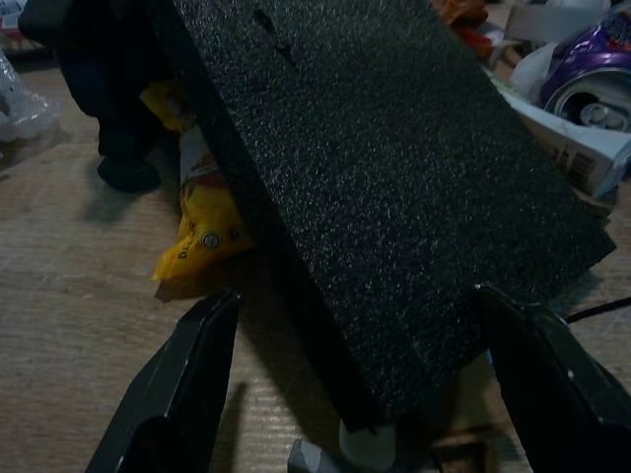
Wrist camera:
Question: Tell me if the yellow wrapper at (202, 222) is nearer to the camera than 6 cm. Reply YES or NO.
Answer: NO

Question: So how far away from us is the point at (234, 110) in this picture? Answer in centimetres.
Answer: 11.7 cm

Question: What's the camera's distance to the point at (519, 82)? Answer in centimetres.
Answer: 24.3 cm

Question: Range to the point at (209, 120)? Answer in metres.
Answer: 0.124 m

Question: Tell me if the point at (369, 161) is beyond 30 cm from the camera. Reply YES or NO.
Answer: NO

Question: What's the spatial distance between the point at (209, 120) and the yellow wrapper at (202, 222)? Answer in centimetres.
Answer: 3.8 cm

